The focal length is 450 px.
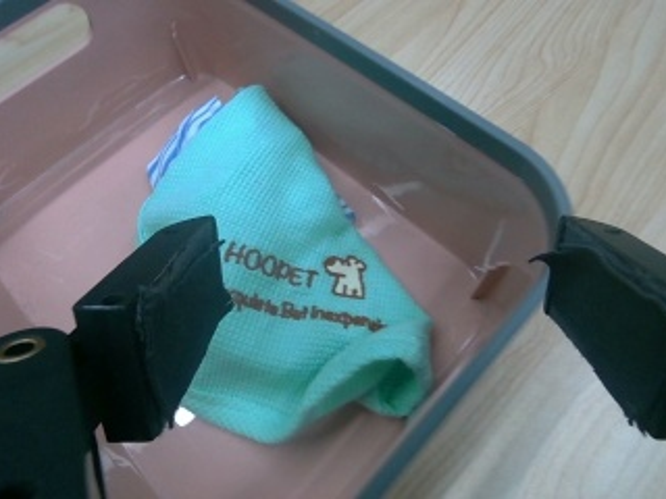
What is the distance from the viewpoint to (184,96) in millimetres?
298

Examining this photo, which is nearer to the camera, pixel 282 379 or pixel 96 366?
pixel 96 366

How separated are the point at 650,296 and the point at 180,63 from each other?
0.989ft

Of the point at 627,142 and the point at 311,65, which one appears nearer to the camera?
the point at 311,65

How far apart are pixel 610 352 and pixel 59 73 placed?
29.3 cm

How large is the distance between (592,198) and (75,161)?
0.30m

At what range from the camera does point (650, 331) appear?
0.231ft

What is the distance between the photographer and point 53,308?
244 millimetres

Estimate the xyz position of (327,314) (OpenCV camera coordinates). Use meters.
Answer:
(-0.002, 0.029, 0.202)

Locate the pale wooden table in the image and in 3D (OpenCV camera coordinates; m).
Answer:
(664, 125), at (0.193, -0.072, 0.251)

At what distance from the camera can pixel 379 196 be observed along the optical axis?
0.806ft

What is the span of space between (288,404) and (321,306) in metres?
0.04

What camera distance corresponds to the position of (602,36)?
0.28 metres

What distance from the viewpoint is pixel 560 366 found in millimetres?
204

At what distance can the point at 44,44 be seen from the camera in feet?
1.10

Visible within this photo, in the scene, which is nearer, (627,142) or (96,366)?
(96,366)

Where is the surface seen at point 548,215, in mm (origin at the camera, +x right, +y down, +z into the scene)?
(76, -12, 155)

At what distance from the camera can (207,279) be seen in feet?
0.32
